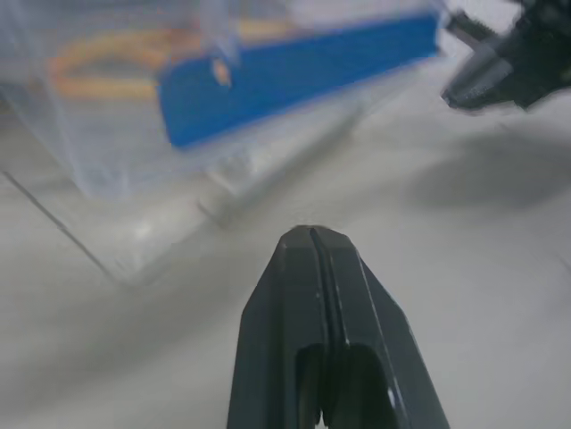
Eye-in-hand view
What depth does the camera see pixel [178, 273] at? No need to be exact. 14 centimetres.
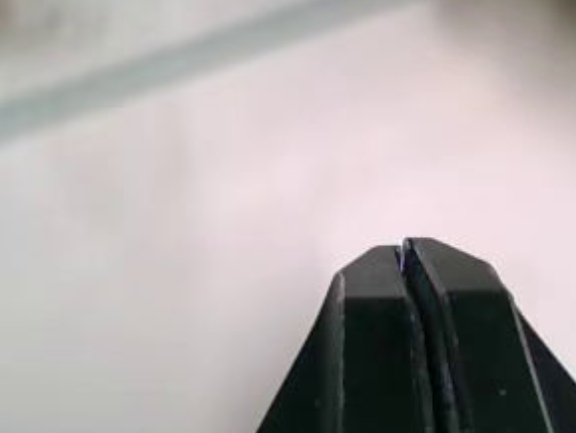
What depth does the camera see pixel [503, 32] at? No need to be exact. 19 centimetres.
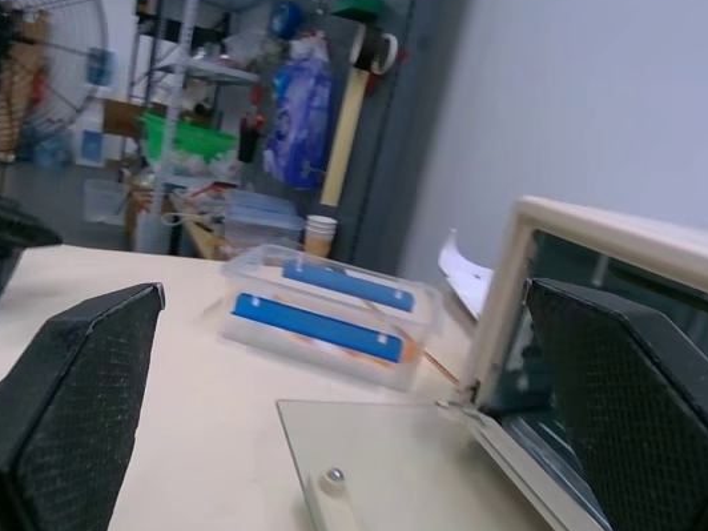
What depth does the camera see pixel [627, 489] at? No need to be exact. 7 centimetres.
